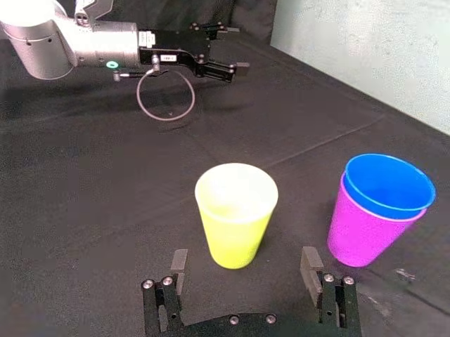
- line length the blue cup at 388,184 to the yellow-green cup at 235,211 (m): 0.14
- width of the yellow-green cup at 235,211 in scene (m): 0.06
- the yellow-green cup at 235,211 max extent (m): 0.09
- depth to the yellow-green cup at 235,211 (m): 0.26
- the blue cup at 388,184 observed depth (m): 0.24
